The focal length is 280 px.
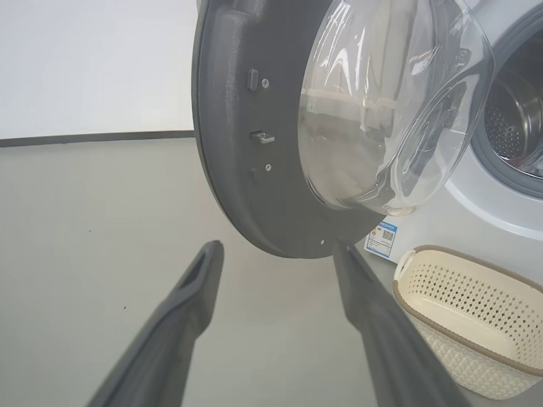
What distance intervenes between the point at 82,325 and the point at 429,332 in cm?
68.8

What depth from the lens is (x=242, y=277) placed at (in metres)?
0.710

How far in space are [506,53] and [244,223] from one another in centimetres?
48.7

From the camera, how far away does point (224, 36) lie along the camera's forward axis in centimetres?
19.4

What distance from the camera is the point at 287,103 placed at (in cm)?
24.1

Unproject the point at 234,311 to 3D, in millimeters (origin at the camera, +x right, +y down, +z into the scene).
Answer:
(-82, 243, 630)

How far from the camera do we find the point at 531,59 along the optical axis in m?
0.568

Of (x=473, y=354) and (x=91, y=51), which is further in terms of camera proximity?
(x=91, y=51)

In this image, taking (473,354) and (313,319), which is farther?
(313,319)

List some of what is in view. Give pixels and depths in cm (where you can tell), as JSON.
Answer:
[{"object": "dark baseboard", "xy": [55, 138]}, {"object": "door", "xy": [241, 170], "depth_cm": 23.8}]

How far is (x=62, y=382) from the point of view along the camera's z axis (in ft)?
1.663

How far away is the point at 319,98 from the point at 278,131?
0.052 metres

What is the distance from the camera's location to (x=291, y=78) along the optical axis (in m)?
0.233

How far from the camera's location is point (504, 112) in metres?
0.638

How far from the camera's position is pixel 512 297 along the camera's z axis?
0.514 metres

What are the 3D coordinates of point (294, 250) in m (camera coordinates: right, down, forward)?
(0.029, 0.058, 0.339)

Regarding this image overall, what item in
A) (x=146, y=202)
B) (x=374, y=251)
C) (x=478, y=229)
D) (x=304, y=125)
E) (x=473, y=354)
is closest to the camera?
(x=304, y=125)

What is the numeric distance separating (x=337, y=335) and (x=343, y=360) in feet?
0.170
